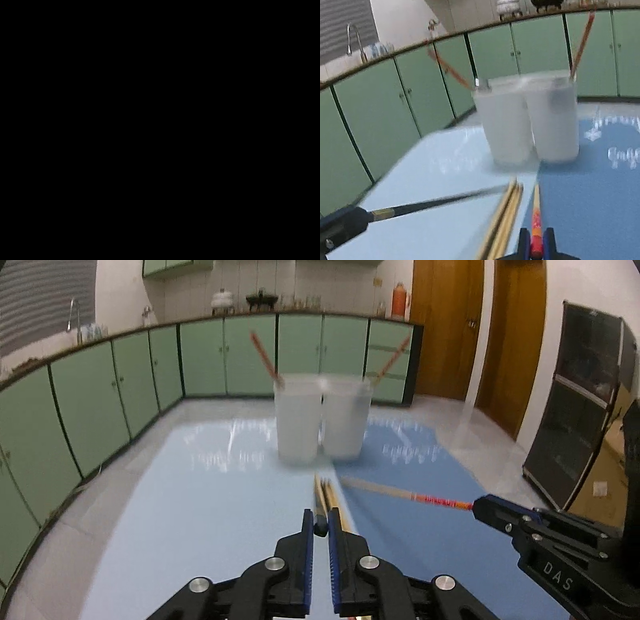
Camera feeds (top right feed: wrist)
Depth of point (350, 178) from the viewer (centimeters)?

143.9 cm

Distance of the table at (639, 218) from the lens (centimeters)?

22.3 cm

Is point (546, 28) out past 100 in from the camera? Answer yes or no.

no

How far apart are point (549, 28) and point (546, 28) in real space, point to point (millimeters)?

21 mm

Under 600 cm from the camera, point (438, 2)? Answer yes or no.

yes

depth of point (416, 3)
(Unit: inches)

97.0 in

